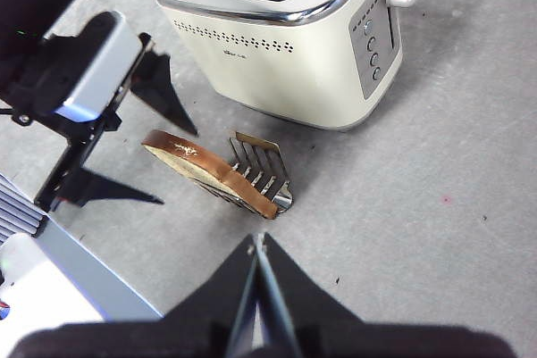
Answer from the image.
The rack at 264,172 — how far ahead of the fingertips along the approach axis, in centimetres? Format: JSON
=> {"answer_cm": 34.3}
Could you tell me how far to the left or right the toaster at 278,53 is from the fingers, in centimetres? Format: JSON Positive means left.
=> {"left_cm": -1.9}
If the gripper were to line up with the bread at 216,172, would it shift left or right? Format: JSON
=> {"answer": "left"}
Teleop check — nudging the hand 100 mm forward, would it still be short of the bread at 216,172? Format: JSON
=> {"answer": true}
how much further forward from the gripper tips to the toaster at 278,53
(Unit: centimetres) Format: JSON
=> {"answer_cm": 29.4}
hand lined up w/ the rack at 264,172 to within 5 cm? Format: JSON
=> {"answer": false}
